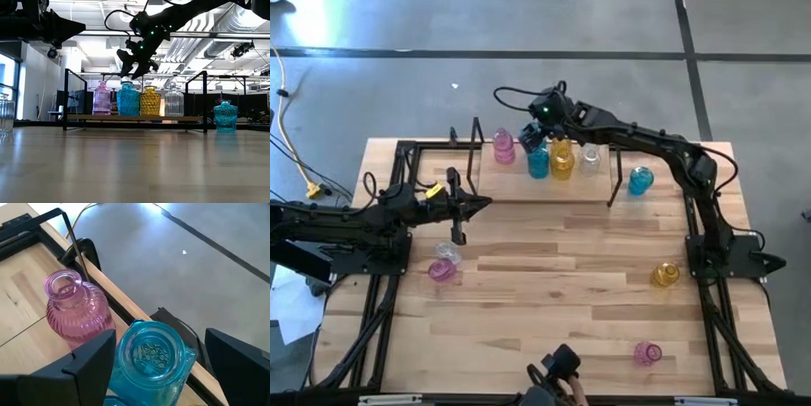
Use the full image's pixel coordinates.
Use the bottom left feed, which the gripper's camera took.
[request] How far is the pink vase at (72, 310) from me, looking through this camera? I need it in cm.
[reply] The depth is 16.6 cm.
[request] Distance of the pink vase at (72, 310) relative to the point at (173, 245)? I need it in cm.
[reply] Approximately 160.3 cm.
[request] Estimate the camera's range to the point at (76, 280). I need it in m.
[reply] Somewhere near 0.157 m.
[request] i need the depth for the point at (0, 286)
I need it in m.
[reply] 0.363 m or so.
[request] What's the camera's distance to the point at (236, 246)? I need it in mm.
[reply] The camera is 1601 mm from the point at (236, 246).
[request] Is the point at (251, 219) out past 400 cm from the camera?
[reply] no
